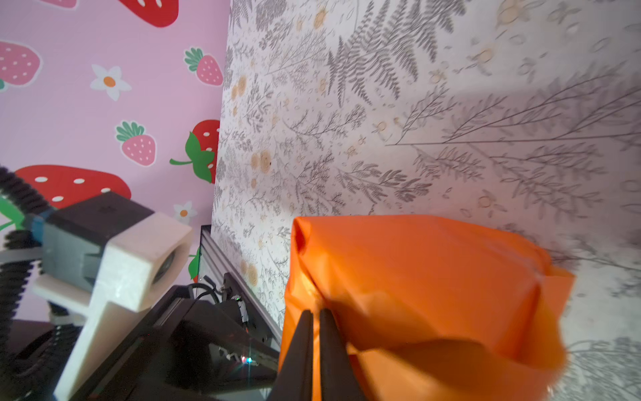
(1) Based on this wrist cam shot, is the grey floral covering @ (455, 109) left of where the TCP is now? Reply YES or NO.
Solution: NO
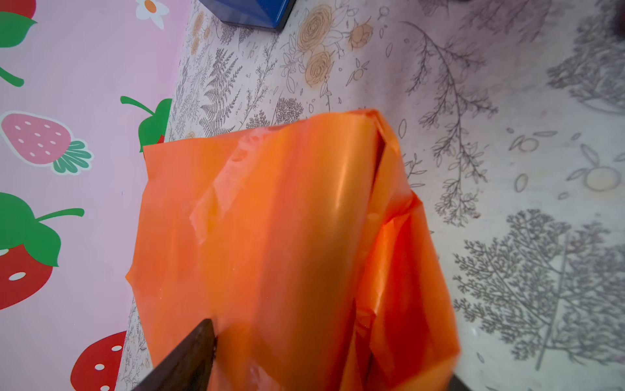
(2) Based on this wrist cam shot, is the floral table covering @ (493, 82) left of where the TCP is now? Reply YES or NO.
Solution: NO
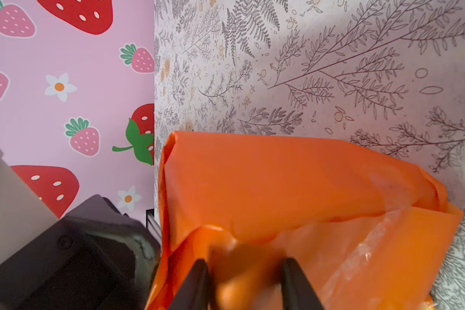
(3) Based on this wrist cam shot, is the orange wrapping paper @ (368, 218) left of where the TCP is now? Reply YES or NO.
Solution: NO
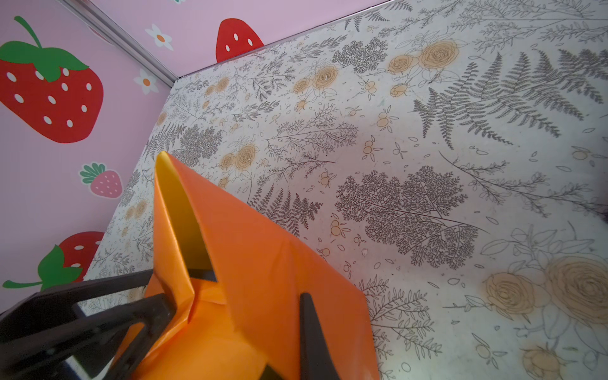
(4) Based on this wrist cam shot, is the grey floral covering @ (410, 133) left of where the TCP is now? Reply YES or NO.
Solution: NO
